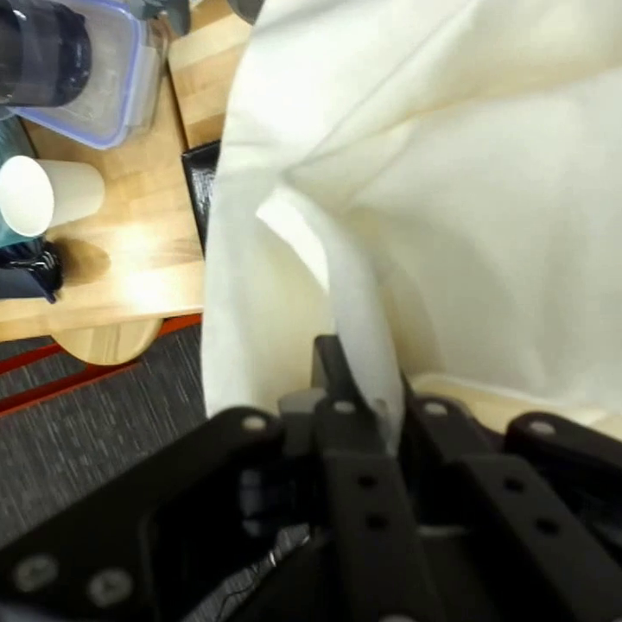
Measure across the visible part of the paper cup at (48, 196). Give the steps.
Physical span ≈ 7.4 cm
Edge pixels: (44, 231), (53, 160)
Span in the image = √((53 - 44)² + (231 - 160)²) = 72 px
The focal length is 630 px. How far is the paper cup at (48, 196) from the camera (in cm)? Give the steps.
Distance from the camera = focal length · physical span / span in the image = 630 · 7.4 / 72 = 64.8 cm
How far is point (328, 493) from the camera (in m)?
0.09
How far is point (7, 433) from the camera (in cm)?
288.8
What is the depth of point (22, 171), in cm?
64.5
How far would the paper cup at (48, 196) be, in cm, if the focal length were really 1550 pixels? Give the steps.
Distance from the camera = focal length · physical span / span in the image = 1550 · 7.4 / 72 = 159.3 cm
